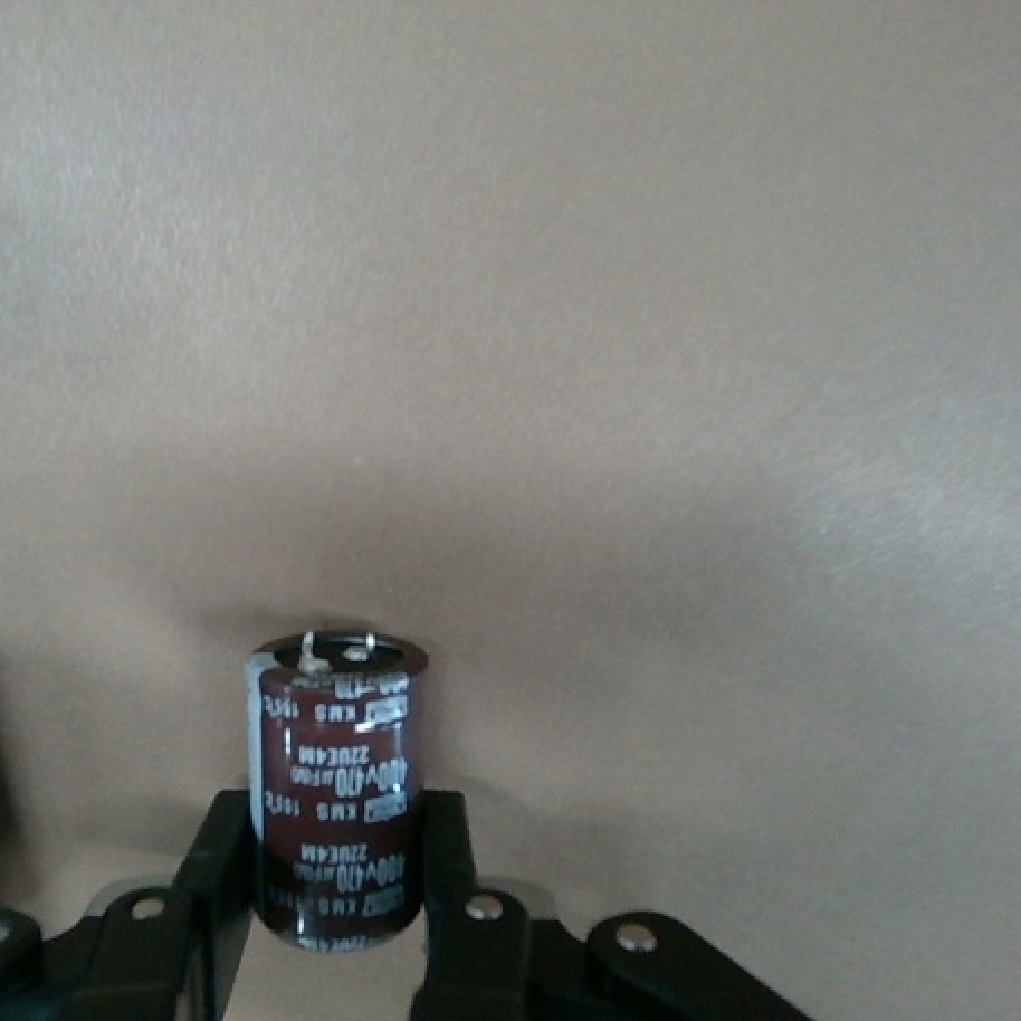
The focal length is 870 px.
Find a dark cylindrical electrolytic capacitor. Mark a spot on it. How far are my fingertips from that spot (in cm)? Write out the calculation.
Where the fingertips would meet: pixel (337, 873), depth ≈ 16.4 cm
Dark cylindrical electrolytic capacitor: pixel (336, 783), depth ≈ 13.3 cm
Forward = object depth − fingertip depth = 13.3 − 16.4 = -3.1 cm
Right of the fingertips ≈ 0.2 cm
Down from the fingertips ≈ -2.6 cm
Straight-line distance = √(forward² + right² + down²) = √((-3.1)² + 0.2² + (-2.6)²) = 4.1 cm
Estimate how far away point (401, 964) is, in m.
0.171
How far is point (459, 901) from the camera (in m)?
0.120
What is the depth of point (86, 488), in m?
0.155
